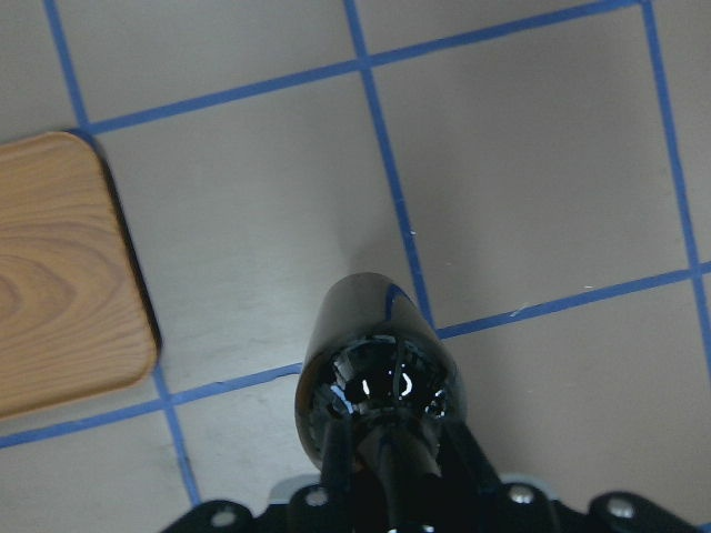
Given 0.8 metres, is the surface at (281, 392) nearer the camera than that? Yep.
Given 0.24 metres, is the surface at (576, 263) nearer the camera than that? Nope.
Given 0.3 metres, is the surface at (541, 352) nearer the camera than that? Nope.
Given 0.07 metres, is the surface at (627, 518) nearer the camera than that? Nope.
